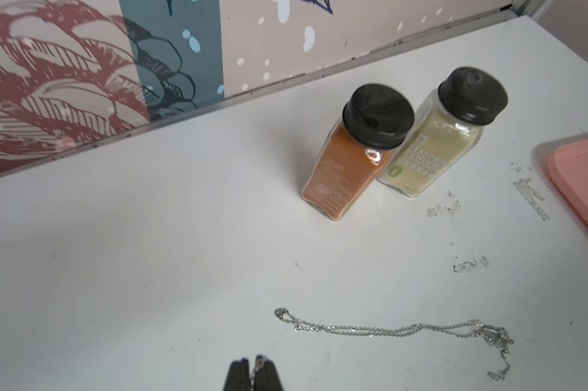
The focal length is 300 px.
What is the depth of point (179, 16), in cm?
26.5
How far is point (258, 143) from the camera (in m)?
0.30
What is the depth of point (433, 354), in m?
0.23
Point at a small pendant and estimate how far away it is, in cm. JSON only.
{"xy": [396, 332], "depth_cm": 23.5}
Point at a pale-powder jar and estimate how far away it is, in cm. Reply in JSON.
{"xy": [427, 154], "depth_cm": 24.7}
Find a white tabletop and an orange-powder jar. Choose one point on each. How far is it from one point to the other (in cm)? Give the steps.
White tabletop: pixel (54, 312), depth: about 21.4 cm
Orange-powder jar: pixel (343, 167), depth: about 21.7 cm
Gap in the image plane: about 22.7 cm
Depth gap = 21.7 - 21.4 = 0.3 cm
Straight-line distance = sqrt(gap in the image plane^2 + depth gap^2) = sqrt(22.7^2 + 0.3^2) = 22.7 cm
